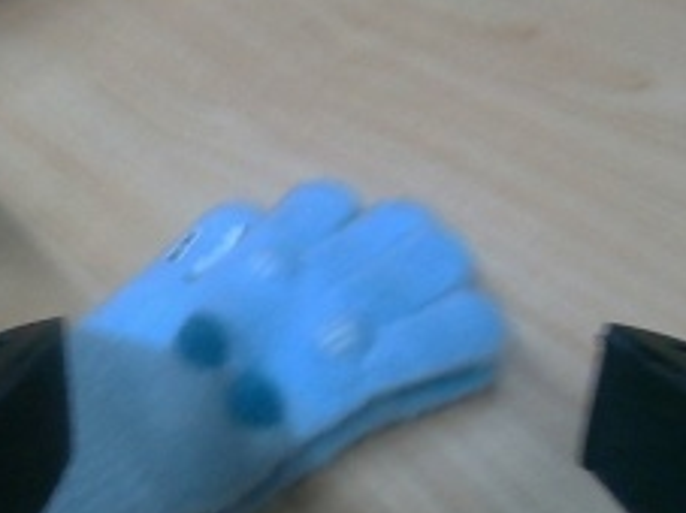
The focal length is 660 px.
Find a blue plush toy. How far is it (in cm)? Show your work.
Position in the image: (303, 327)
Opposite edges: (154, 262), (285, 486)
Size in the image = √((285 − 154)² + (486 − 262)²) = 259 px
Actual size ≈ 7.0 cm
Distance = focal length × actual size ÷ size in the image = 660 × 7.0 ÷ 259 = 17.8 cm
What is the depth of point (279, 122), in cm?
22.6
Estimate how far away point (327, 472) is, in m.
0.163
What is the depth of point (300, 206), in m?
0.185
